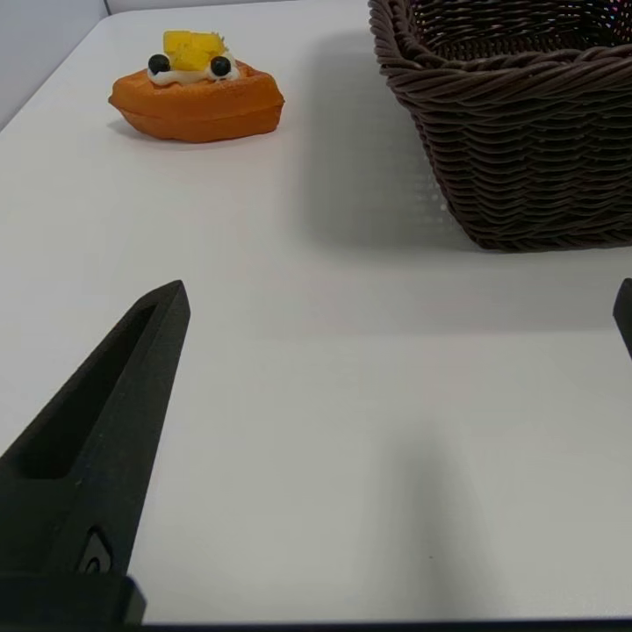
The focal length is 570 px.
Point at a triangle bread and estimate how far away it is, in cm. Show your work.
Pixel: (195, 92)
Opposite edges: (168, 139), (233, 58)
Apparent size = √((233 - 168)² + (139 - 58)²) = 104 px
True size ≈ 6.8 cm
Distance from the camera = focal length · true size / apparent size = 570 · 6.8 / 104 = 37.3 cm
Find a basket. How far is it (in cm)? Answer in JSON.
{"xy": [612, 168], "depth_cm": 23.2}
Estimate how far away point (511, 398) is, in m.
0.219
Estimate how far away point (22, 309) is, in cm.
27.2
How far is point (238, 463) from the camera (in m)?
0.206
